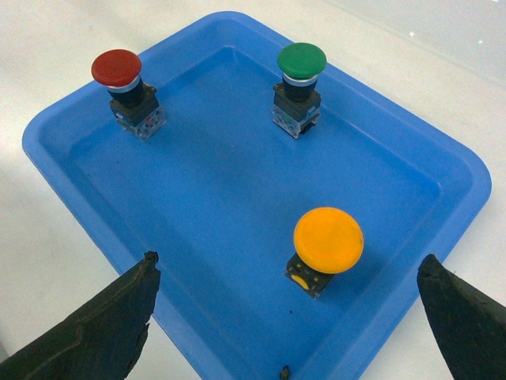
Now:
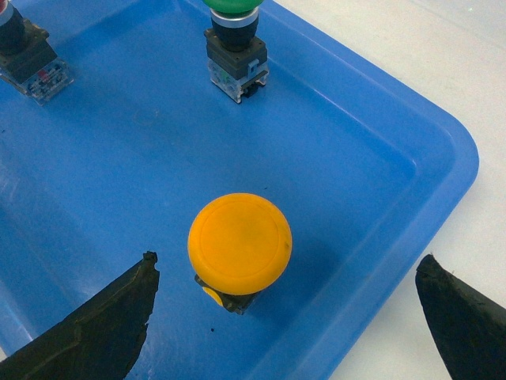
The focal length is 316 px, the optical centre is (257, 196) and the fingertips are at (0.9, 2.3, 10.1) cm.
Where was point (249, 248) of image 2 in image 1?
[336, 242]
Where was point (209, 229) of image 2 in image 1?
[309, 230]
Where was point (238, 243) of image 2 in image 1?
[328, 240]
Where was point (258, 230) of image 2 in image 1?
[341, 231]
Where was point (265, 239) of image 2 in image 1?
[346, 237]
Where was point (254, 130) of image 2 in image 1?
[311, 160]
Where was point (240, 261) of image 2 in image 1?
[332, 251]
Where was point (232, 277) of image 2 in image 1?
[327, 261]
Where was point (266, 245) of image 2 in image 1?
[347, 241]
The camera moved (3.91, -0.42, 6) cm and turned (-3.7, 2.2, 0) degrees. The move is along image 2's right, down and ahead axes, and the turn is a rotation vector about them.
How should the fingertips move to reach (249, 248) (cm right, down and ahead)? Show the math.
In image 1: (336, 242)
Lens distortion: small
With the camera's turn undone = (336, 242) rotated by (3.7, -2.2, 0) degrees = (323, 221)
Shift in x = 323 - 249 = 74 px
Pixels from centre = 323 - 257 = 66 px
Depth = (focal length * move right - pixels from centre * move ahead) / shift = (316 * 3.91 - 66 * 6) / 74 = (1235.56 - 396) / 74 = 839.56 / 74 = 11.3 cm
Right of the camera = (x - centre x) * depth / focal length = (249 - 257) * 11.3 / 316 = -0.3 cm
Down from the camera = (y - centre y) * depth / focal length = (248 - 196) * 11.3 / 316 = 1.9 cm
Offset = (right, down, depth) - fingertips = (-0.3, 1.9, 11.3) - (0.9, 2.3, 10.1) = (-1.2, -0.4, 1.2) cm
Between the fingers? maybe
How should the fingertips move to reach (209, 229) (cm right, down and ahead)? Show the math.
In image 1: (309, 230)
Lens distortion: small
With the camera's turn undone = (309, 230) rotated by (3.7, -2.2, 0) degrees = (296, 209)
Shift in x = 296 - 209 = 87 px
Pixels from centre = 296 - 257 = 39 px
Depth = (focal length * move right - pixels from centre * move ahead) / shift = (316 * 3.91 - 39 * 6) / 87 = (1235.56 - 234) / 87 = 1001.56 / 87 = 11.5 cm
Right of the camera = (x - centre x) * depth / focal length = (209 - 257) * 11.5 / 316 = -1.7 cm
Down from the camera = (y - centre y) * depth / focal length = (229 - 196) * 11.5 / 316 = 1.2 cm
Offset = (right, down, depth) - fingertips = (-1.7, 1.2, 11.5) - (0.9, 2.3, 10.1) = (-2.6, -1.1, 1.4) cm
Between the fingers? no
